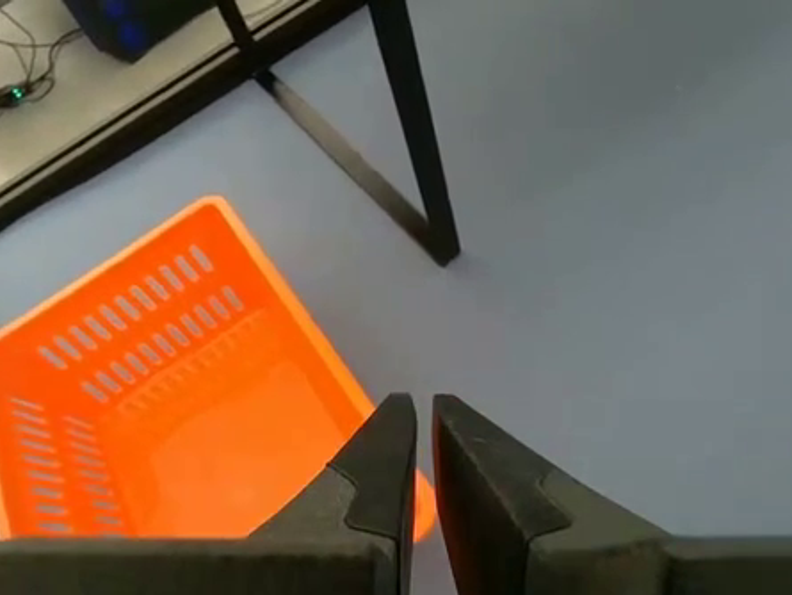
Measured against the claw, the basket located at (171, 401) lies left.
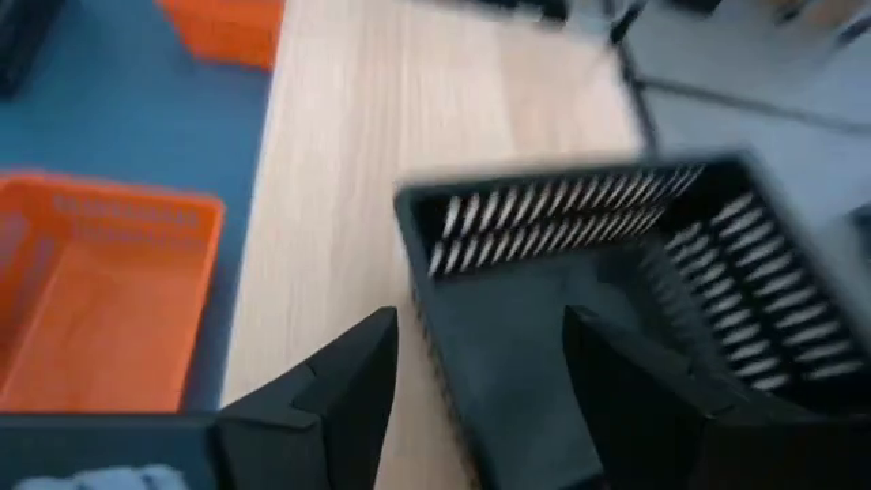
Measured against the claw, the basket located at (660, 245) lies right.
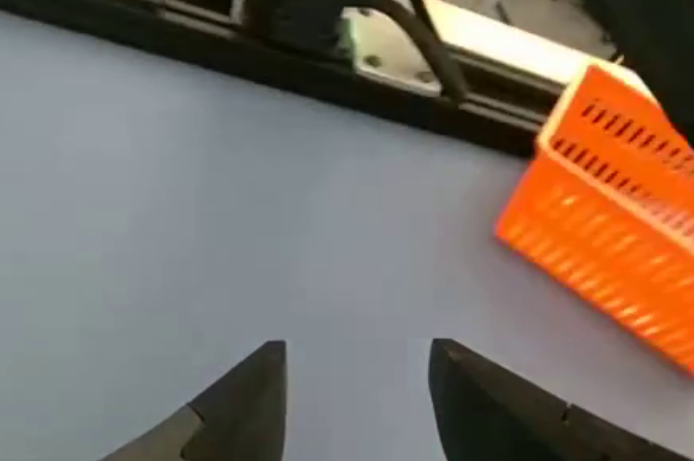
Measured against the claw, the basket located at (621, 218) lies right.
